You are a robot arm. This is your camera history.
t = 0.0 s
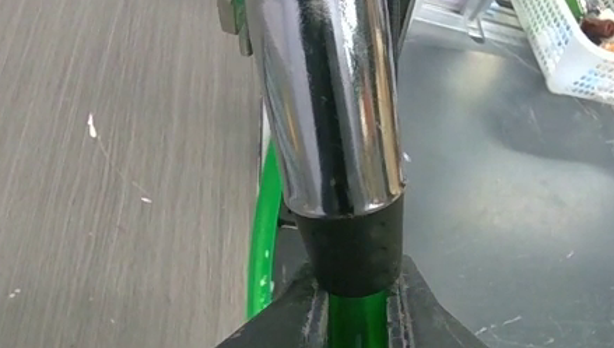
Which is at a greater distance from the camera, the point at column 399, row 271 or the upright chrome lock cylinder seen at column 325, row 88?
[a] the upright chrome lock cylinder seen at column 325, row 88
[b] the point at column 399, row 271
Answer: b
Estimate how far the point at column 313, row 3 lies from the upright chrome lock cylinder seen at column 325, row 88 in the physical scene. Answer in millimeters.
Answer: 12 mm
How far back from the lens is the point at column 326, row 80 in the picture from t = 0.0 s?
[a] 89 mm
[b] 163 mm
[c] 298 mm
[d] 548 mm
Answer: a
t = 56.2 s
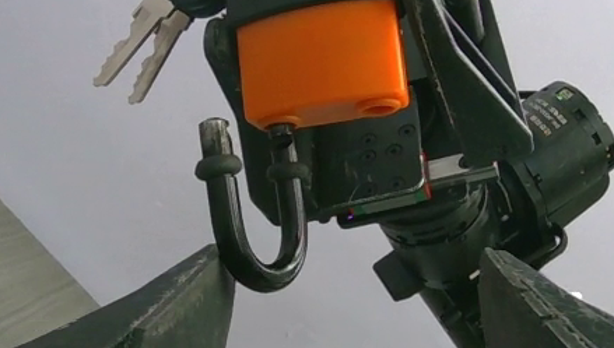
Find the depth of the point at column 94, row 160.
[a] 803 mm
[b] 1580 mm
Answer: a
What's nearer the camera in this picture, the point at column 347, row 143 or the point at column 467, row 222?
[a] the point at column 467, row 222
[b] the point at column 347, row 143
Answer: b
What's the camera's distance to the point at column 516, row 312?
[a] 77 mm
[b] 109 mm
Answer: b
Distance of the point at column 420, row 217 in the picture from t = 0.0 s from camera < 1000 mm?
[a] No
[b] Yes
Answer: b
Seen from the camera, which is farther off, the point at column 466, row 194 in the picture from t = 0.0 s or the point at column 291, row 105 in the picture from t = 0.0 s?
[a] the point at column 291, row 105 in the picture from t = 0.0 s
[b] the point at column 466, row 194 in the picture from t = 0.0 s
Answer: b
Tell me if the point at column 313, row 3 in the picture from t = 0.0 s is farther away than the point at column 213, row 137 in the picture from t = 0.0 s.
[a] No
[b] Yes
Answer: a
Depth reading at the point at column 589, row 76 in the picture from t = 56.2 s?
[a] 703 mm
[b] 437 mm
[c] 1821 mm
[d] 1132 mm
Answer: a
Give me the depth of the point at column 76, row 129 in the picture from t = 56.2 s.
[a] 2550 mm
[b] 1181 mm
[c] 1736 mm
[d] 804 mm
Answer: d
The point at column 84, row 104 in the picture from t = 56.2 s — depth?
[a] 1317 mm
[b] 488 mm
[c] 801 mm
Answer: c
